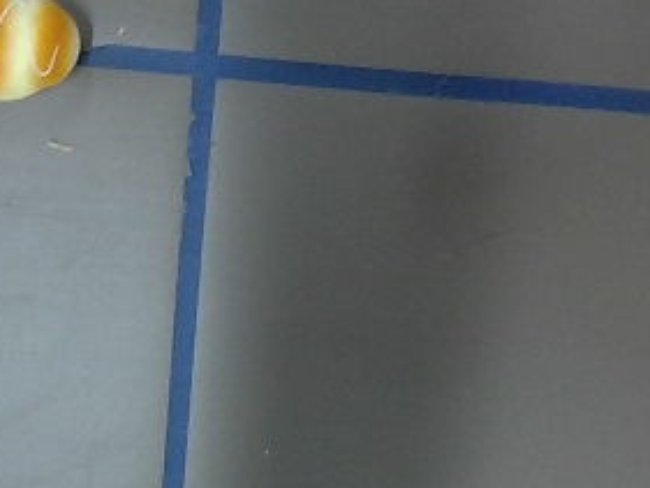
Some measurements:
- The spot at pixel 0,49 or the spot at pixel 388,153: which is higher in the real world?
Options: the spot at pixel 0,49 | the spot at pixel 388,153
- the spot at pixel 0,49
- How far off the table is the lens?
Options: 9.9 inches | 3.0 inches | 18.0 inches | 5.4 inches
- 18.0 inches
